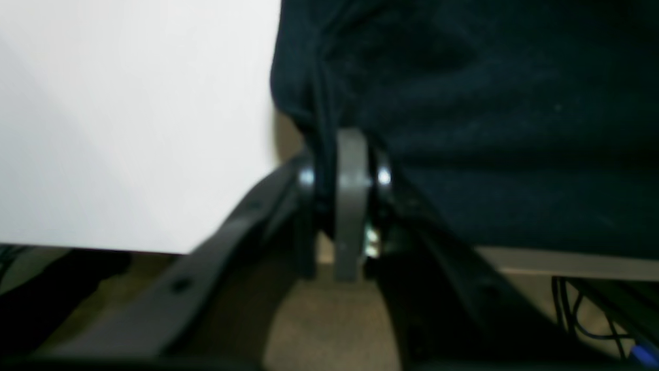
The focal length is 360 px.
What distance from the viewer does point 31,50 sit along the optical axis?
14.5cm

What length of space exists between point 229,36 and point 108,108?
0.06 m

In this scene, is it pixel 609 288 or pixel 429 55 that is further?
pixel 609 288

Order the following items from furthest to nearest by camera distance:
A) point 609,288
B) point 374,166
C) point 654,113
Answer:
point 609,288 > point 654,113 > point 374,166

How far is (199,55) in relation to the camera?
14.0 centimetres

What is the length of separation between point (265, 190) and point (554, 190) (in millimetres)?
123

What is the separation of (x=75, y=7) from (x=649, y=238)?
257 mm

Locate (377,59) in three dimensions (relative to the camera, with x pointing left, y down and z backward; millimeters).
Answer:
(-18, -47, -130)

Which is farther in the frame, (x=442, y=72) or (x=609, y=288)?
(x=609, y=288)

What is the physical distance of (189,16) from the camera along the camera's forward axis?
13.6 centimetres

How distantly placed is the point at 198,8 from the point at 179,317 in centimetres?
12.1

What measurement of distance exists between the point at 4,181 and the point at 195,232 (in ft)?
0.30

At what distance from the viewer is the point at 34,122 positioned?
0.15m

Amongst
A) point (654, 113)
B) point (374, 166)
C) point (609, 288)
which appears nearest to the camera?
point (374, 166)

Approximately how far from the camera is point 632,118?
0.451 feet

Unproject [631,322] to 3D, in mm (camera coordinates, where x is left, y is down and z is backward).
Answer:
(-307, 139, -356)

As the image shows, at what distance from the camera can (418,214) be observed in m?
0.08

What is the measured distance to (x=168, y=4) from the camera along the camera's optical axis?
135mm

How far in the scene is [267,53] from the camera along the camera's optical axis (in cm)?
13.8

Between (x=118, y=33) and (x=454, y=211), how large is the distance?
15.3cm

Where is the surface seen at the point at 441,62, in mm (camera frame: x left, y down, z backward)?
(-42, -46, -132)

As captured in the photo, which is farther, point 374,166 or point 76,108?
point 76,108

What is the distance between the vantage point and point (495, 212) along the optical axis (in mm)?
147
